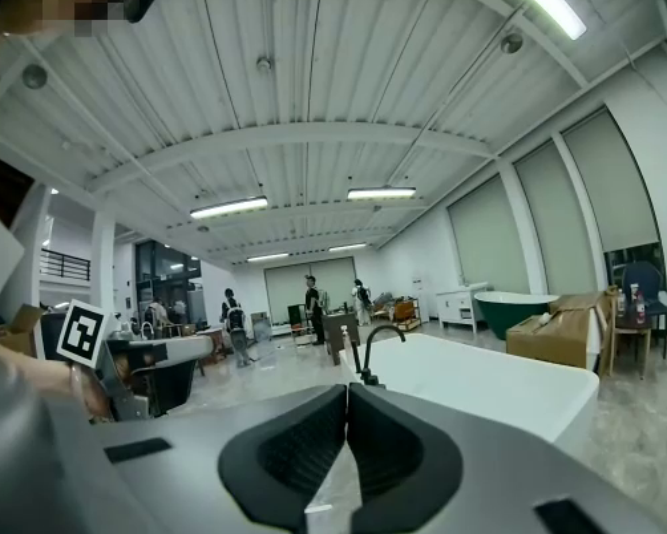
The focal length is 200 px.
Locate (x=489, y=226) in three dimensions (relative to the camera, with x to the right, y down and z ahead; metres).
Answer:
(2.766, -0.790, 2.991)

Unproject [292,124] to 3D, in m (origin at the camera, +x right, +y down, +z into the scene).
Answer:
(-0.465, -1.581, 2.001)

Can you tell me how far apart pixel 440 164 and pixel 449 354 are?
10.734 ft

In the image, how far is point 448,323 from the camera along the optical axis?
384.5 cm

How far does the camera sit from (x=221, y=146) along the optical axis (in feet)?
6.196

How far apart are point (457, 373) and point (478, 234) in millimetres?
3499

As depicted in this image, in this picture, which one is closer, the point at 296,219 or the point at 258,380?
the point at 258,380

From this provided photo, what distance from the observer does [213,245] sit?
192.01 inches

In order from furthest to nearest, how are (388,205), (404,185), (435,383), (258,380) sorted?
(388,205) → (404,185) → (258,380) → (435,383)

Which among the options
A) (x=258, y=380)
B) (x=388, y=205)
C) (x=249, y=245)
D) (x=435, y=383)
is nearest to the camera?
(x=435, y=383)

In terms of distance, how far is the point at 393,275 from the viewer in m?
5.380

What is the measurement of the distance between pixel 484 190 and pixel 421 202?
1458 mm

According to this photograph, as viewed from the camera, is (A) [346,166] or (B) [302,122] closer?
(B) [302,122]

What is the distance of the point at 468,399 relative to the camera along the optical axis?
555 mm

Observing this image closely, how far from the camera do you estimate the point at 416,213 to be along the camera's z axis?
4818 mm

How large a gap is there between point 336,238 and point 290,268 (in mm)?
1525

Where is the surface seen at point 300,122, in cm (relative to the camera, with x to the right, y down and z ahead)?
(-38.1, -160.6, 201.5)

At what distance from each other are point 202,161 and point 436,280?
198.42 inches

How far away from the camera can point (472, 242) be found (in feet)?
11.319

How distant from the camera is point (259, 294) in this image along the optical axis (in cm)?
545.1

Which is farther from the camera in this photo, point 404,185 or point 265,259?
point 265,259

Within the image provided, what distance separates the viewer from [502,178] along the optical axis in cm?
249.2

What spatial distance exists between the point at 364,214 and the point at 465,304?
305.6 cm
